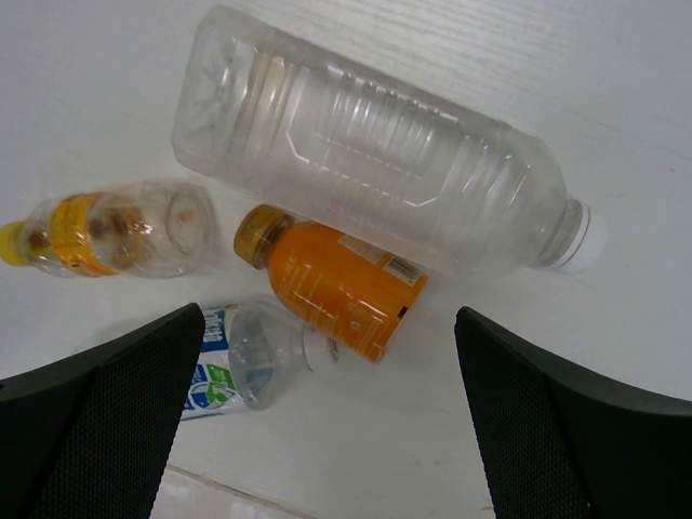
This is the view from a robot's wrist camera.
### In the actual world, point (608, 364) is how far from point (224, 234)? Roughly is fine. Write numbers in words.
eleven inches

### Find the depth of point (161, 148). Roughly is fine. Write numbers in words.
eleven inches

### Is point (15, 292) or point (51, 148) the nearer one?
point (51, 148)

